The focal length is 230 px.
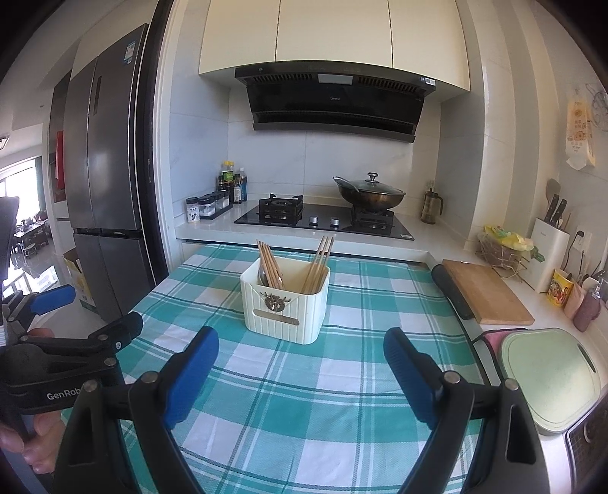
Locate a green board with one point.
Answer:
[551, 372]

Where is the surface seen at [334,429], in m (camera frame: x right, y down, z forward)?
(0.052, 0.254, 0.290)

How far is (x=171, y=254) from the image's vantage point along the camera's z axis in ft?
2.95

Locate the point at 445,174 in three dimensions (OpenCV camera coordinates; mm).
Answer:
(780, -477, 1016)

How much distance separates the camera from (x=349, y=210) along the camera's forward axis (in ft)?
3.97

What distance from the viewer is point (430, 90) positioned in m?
0.69

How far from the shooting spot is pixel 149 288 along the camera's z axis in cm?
100.2

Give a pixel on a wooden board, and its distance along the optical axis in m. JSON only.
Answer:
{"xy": [488, 291], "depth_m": 0.491}

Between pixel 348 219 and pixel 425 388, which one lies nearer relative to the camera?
pixel 425 388

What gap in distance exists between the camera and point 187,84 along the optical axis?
71.5 centimetres

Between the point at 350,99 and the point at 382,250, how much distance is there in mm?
757

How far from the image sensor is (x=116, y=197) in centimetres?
82.1

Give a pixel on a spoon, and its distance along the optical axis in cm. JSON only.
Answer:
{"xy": [263, 276], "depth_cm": 52.0}

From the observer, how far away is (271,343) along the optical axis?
0.46 m

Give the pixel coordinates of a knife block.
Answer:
(549, 251)

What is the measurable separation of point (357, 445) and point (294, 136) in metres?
1.36

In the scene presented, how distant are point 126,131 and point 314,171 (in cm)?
101.7

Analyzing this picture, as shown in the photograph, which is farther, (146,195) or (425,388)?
(146,195)

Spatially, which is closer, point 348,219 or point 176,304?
point 176,304

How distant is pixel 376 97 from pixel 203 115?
851mm

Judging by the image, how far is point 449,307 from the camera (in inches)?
22.19
